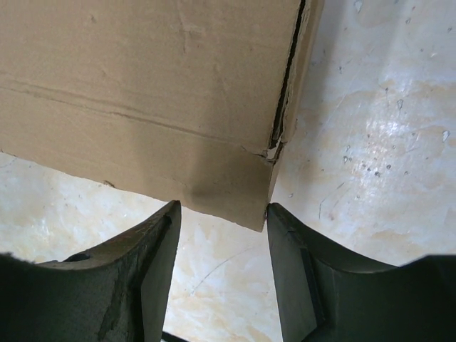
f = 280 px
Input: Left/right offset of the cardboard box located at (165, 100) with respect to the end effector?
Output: Left by 2.5 centimetres
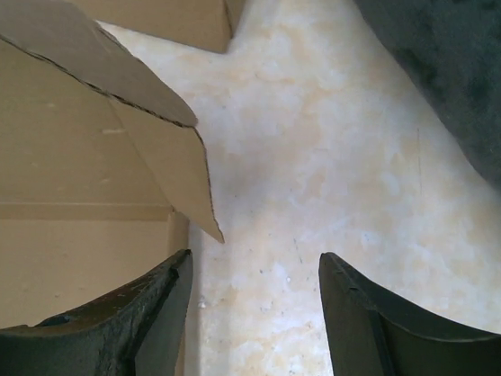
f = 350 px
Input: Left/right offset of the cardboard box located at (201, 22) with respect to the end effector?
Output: Left by 5.1 centimetres
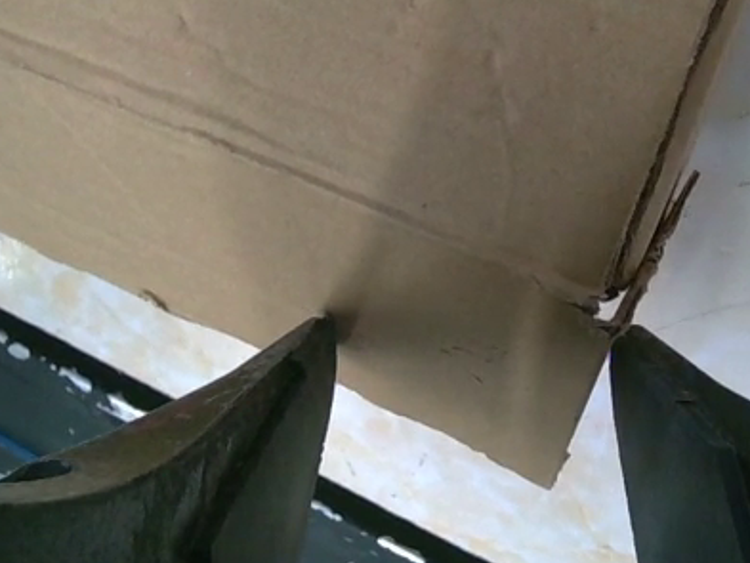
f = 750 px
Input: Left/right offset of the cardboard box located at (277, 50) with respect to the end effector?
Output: Left by 3.0 centimetres
